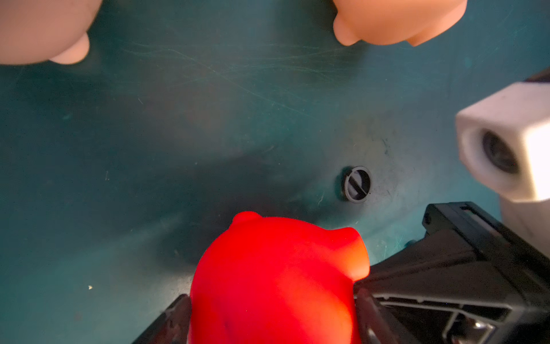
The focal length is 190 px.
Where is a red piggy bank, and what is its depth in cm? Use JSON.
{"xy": [278, 273], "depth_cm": 8.2}
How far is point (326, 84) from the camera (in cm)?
17.2
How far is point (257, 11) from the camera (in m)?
0.15
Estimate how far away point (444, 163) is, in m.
0.24
